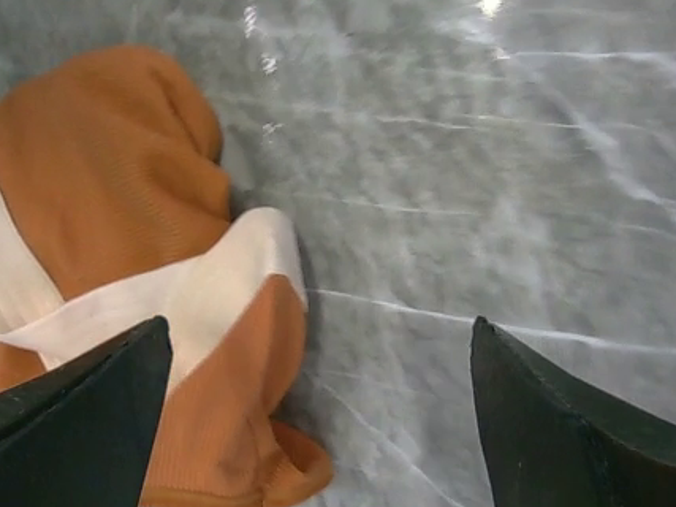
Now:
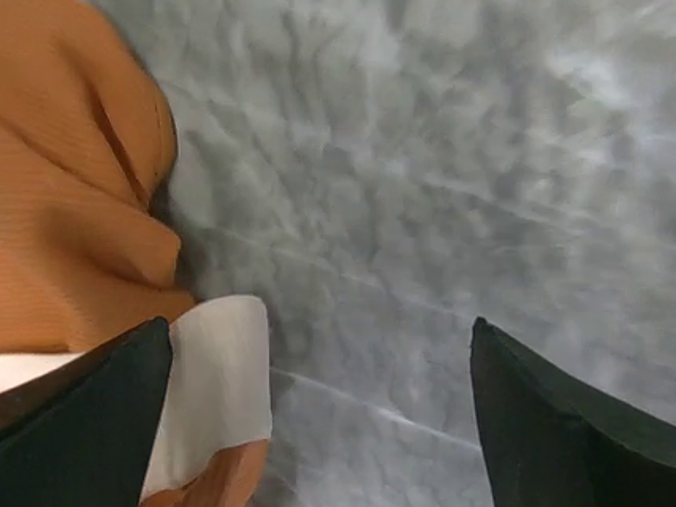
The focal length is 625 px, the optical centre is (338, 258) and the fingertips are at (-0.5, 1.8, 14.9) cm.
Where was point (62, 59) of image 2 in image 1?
[151, 75]
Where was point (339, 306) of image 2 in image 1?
[343, 226]
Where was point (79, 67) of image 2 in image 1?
[161, 80]
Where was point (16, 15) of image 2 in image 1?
[125, 57]
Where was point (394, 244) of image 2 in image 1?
[371, 169]
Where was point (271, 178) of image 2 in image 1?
[284, 143]
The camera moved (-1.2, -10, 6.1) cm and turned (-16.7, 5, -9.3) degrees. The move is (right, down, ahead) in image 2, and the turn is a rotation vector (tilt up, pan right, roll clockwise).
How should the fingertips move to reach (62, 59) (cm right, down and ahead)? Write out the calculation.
In image 1: (151, 75)
Lens distortion: small
Without the rotation = (151, 75) rotated by (16.7, -5, 9.3) degrees = (110, -198)
Shift in y = -198 - 59 = -257 px
Pixels from centre = -198 - 258 = -456 px
Depth = (focal length * move down - pixels from centre * move ahead) / shift = (625 * (-10) - (-456) * 6.1) / (-257) = (-6250 - (-2781.6)) / (-257) = -3468.4 / (-257) = 13.5 cm
Right of the camera = (x - centre x) * depth / focal length = (62 - 338) * 13.5 / 625 = -6.0 cm
Down from the camera = (y - centre y) * depth / focal length = (59 - 258) * 13.5 / 625 = -4.3 cm
From the fingertips = (right, down, depth) - fingertips = (-6.0, -4.3, 13.5) - (-0.5, 1.8, 14.9) = (-5.5, -6.1, -1.4) cm
Between the fingers? no
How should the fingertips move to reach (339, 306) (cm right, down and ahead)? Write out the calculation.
In image 1: (343, 226)
Lens distortion: small
Without the rotation = (343, 226) rotated by (16.7, -5, 9.3) degrees = (308, 32)
Shift in y = 32 - 306 = -274 px
Pixels from centre = 32 - 258 = -226 px
Depth = (focal length * move down - pixels from centre * move ahead) / shift = (625 * (-10) - (-226) * 6.1) / (-274) = (-6250 - (-1378.6)) / (-274) = -4871.4 / (-274) = 17.8 cm
Right of the camera = (x - centre x) * depth / focal length = (339 - 338) * 17.8 / 625 = 0.0 cm
Down from the camera = (y - centre y) * depth / focal length = (306 - 258) * 17.8 / 625 = 1.4 cm
From the fingertips = (right, down, depth) - fingertips = (0.0, 1.4, 17.8) - (-0.5, 1.8, 14.9) = (0.5, -0.4, 2.9) cm
Between the fingers? no
